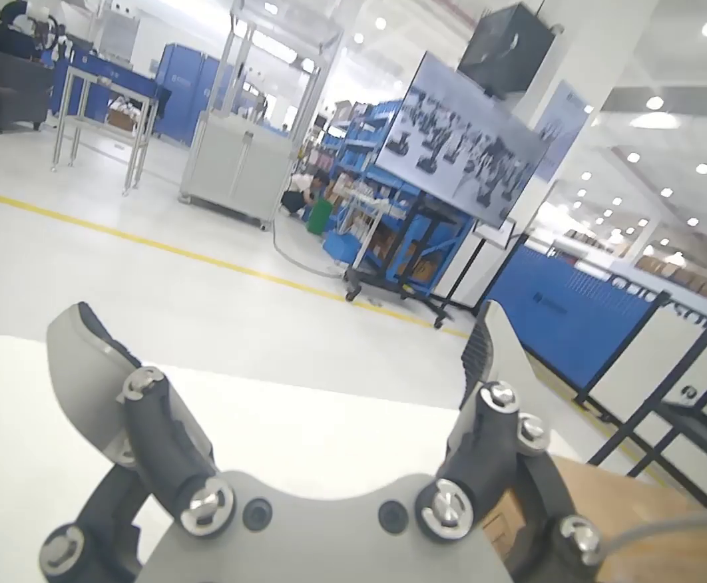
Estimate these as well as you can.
Q1. quick check: the surface at (304, 14) or the surface at (157, 162) closer to cam?
A1. the surface at (304, 14)

Q2. quick check: the surface at (40, 355) or the surface at (139, 134) closer to cam?
A2. the surface at (40, 355)

Q3. quick check: the surface at (494, 568) or the surface at (33, 64) closer to cam?
A3. the surface at (494, 568)

Q4. What's the length of the vector from the surface at (157, 162) to the surface at (33, 64)?
A4. 1.50m

Q5. Range to the surface at (249, 297)?
A5. 1.91m

